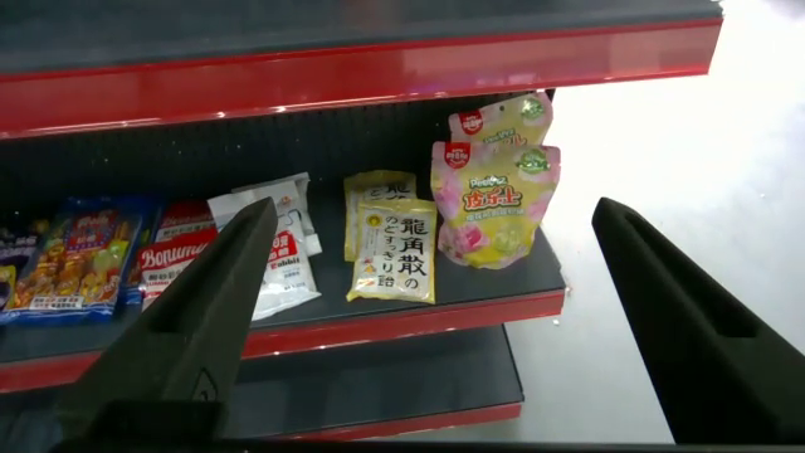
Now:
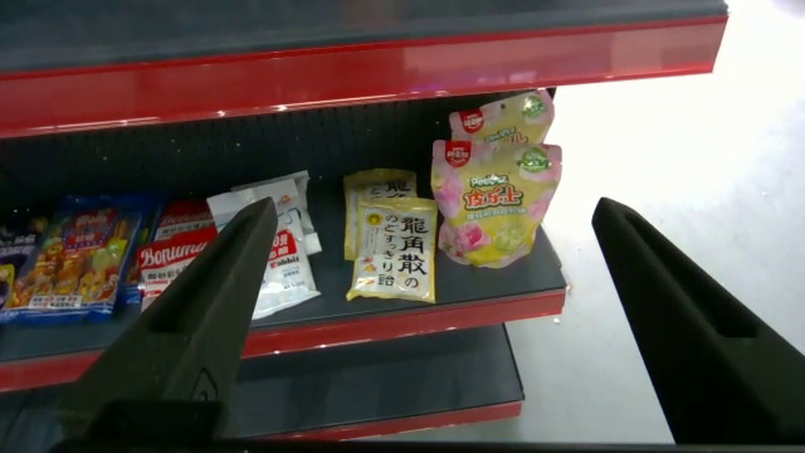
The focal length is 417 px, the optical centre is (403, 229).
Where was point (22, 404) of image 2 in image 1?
[22, 405]
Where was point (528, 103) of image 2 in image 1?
[527, 105]
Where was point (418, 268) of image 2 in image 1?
[418, 269]
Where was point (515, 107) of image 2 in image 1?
[513, 109]
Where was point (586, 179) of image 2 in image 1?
[587, 180]
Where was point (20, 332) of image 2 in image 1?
[21, 333]
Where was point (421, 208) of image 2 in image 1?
[421, 209]
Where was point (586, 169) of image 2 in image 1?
[586, 170]
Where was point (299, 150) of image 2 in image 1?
[300, 152]
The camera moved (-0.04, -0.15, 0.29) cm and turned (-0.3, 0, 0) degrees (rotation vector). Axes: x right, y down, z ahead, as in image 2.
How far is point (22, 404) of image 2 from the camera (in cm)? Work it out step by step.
In image 1: (22, 405)
Lens distortion: small
Corrected for the turn = (22, 405) rotated by (0.3, 0, 0) degrees = (23, 402)
Shift in y = 402 − 404 = -2 px, too small to triangulate
Depth ≈ 94.1 cm
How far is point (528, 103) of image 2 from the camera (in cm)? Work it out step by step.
In image 1: (527, 105)
Lens distortion: small
Corrected for the turn = (527, 105) rotated by (0.3, 0, 0) degrees = (527, 103)
Shift in x = 527 − 528 = -1 px, too small to triangulate
Depth ≈ 60.6 cm
